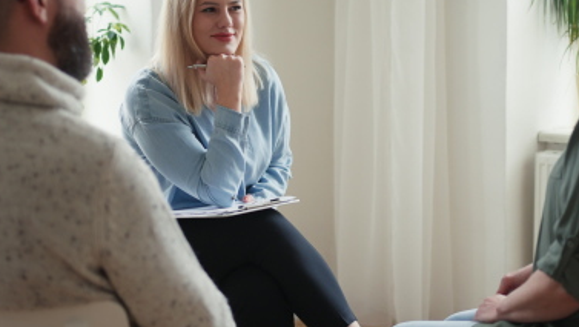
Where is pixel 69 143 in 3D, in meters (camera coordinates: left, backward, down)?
(0.26, -1.15, -0.02)

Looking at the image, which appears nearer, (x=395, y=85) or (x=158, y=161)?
(x=158, y=161)

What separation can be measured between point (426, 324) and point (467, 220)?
1.60 m

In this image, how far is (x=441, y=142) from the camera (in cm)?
327

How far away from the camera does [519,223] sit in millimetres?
3235

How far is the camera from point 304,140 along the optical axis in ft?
11.8

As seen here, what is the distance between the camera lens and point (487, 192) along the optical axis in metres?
3.21

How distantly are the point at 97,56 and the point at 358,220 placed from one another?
3.60 ft

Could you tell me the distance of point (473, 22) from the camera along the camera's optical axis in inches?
125

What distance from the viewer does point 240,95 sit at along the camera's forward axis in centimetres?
236

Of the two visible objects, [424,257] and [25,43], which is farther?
[424,257]

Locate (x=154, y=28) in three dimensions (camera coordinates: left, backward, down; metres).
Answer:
(0.44, -3.07, -0.44)

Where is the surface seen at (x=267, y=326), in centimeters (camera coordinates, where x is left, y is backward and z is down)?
(5, -223, 38)

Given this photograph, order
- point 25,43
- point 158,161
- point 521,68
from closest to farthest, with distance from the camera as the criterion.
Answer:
point 25,43 → point 158,161 → point 521,68

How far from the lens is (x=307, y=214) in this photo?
3.65 meters

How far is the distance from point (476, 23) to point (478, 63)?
5.3 inches

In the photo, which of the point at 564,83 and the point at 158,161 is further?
the point at 564,83

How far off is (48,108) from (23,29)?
0.48 ft

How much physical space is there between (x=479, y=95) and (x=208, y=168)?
126cm

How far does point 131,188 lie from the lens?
3.78 ft

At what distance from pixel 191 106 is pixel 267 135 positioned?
0.83 feet

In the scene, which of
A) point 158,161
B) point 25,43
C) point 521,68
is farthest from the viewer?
point 521,68

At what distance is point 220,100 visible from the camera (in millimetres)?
2328
